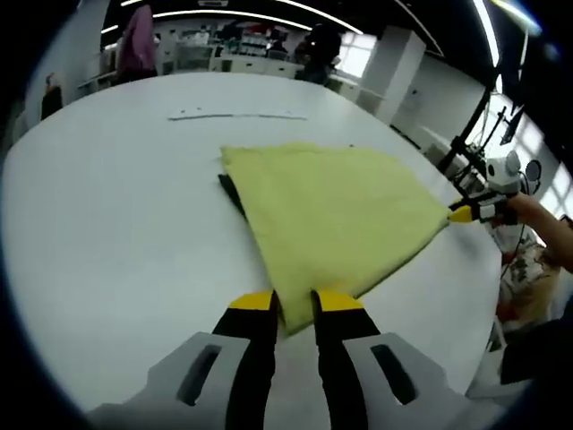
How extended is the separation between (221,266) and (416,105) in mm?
5168

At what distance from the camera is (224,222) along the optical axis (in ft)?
0.529

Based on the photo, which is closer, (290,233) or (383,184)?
(290,233)

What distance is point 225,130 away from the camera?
0.274 meters

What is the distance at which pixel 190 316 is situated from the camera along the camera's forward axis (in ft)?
0.330

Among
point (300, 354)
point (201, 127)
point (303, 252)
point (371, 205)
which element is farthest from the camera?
point (201, 127)

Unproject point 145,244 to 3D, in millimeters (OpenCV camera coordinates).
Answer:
(-125, 28, 122)

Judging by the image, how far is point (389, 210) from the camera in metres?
0.226

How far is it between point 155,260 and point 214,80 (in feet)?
2.175

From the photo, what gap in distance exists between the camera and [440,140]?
154.5cm

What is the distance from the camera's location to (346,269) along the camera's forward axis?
0.480ft

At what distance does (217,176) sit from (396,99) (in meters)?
4.548

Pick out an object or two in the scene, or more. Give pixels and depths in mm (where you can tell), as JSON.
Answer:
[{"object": "template", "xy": [230, 190], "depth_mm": 183}, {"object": "white table", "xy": [116, 233]}, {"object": "yellow-green garment", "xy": [331, 210], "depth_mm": 191}]

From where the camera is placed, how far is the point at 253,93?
457 mm

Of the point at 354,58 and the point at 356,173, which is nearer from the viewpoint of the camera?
the point at 356,173

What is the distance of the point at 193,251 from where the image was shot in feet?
0.440

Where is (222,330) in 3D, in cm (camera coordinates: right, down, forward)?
(-3.3, 5.4, 6.9)

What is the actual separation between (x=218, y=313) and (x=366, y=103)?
4.166 metres
